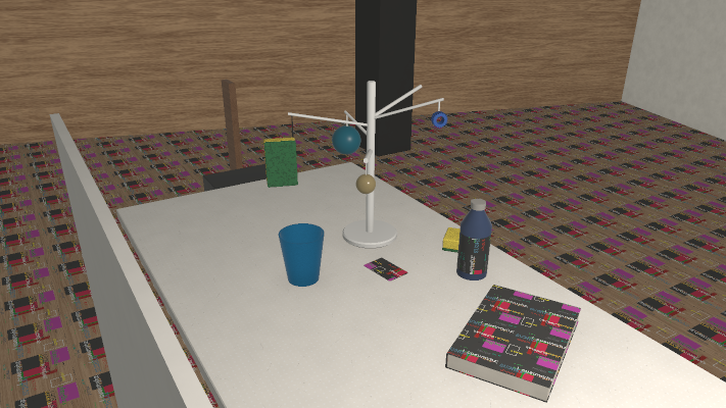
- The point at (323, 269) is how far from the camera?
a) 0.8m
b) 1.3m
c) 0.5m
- b
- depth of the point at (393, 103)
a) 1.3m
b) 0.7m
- a
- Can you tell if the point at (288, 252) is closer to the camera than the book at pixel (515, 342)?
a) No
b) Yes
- a
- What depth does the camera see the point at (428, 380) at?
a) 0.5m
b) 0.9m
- b
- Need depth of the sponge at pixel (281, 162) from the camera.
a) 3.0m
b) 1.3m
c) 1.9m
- b
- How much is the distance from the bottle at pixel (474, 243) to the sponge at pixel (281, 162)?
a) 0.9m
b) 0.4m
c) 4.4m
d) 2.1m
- b
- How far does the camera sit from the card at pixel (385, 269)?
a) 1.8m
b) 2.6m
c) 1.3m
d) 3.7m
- c
